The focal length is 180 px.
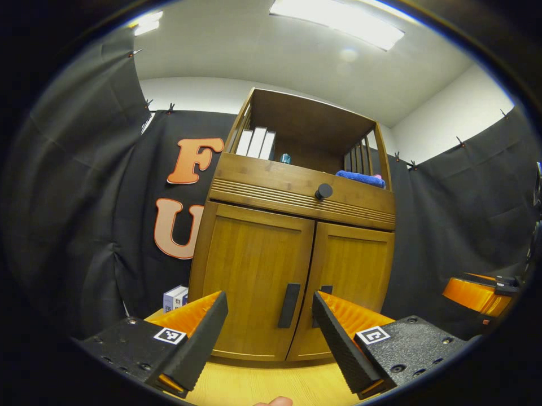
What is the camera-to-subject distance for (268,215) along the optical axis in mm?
439

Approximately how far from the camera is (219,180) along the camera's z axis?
450 millimetres

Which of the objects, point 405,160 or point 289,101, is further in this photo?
point 405,160

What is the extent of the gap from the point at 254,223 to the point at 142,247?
77.8cm

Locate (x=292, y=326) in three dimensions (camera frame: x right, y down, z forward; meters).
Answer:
(0.057, 0.370, 0.371)

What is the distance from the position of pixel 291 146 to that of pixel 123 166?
0.947m

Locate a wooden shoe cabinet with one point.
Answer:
(296, 225)

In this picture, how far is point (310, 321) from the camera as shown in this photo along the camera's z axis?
1.257 feet

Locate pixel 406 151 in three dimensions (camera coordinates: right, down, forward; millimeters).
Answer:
(1540, -675, 1549)

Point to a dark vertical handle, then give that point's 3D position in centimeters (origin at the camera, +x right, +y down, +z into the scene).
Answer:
(288, 305), at (4.2, 27.9, 36.8)

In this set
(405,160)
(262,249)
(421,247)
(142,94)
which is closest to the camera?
(262,249)

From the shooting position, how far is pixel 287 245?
42.8cm

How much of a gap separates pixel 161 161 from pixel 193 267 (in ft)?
2.504

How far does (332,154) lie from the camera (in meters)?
0.944

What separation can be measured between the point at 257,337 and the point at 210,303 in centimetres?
39.5

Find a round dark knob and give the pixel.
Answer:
[323,192]

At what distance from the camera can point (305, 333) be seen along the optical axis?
1.220 feet

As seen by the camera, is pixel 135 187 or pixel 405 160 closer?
pixel 135 187

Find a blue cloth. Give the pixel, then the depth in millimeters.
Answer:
(361,179), 545 millimeters

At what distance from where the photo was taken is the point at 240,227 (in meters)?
0.421

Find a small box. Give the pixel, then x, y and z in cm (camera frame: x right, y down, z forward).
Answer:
[173,297], at (-31.9, 34.9, 45.1)

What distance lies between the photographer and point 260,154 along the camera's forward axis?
587mm

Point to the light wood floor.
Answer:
[262, 386]
